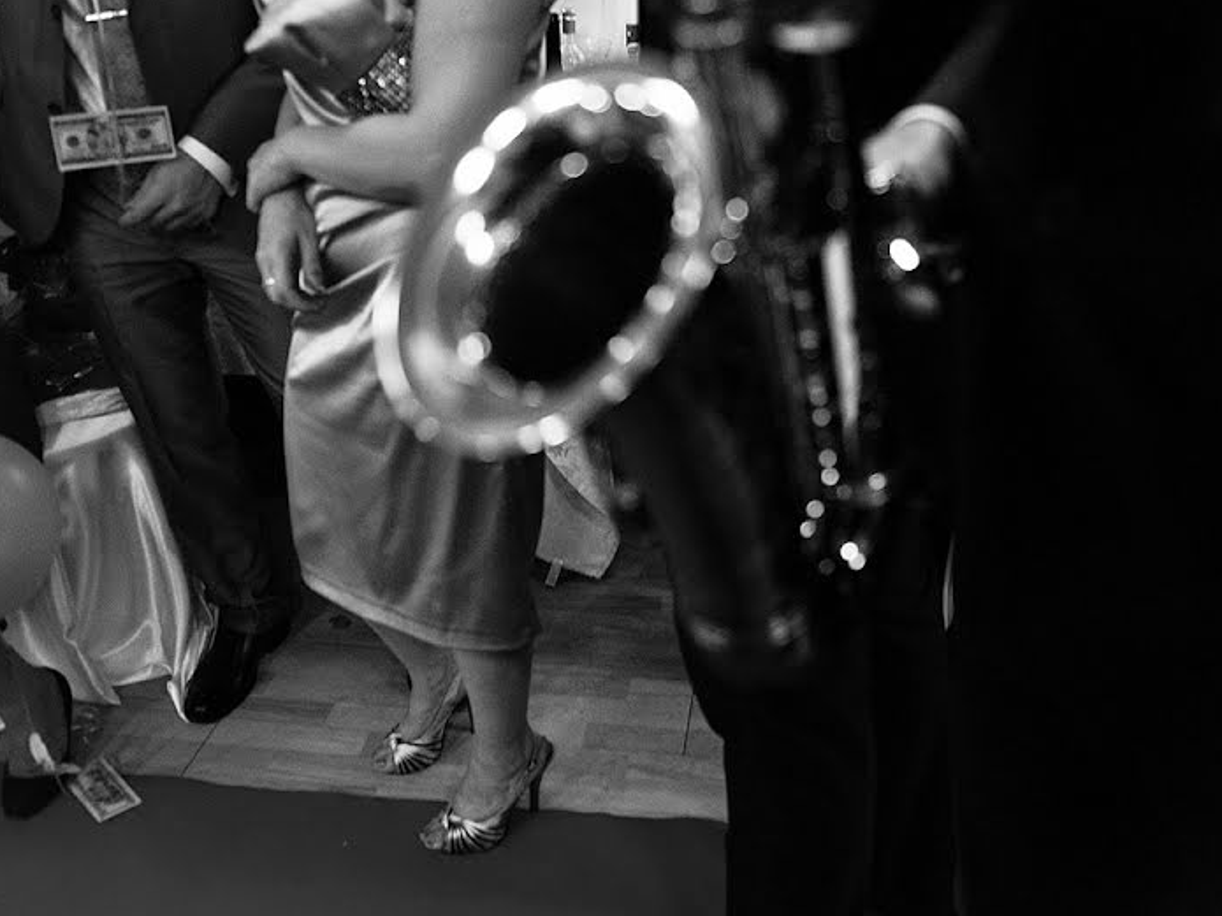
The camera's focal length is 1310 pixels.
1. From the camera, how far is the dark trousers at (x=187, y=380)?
about 7.5 ft
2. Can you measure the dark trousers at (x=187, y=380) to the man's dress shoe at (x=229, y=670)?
about 1.8 ft
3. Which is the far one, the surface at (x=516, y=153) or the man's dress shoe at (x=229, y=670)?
the man's dress shoe at (x=229, y=670)
